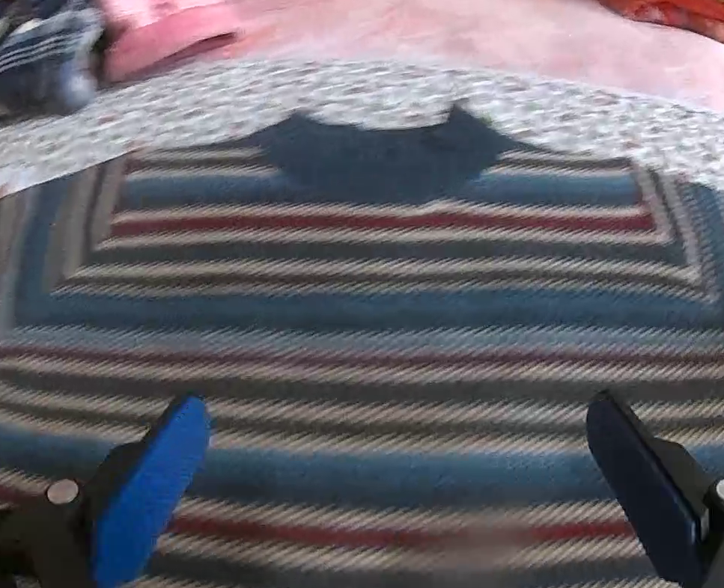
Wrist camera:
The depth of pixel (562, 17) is 50.6 centimeters.
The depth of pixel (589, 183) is 31.3 centimeters.
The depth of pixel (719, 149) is 35.8 centimeters.
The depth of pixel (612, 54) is 45.6 centimeters.
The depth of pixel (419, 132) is 34.9 centimeters.
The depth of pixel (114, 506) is 6.9 centimeters.
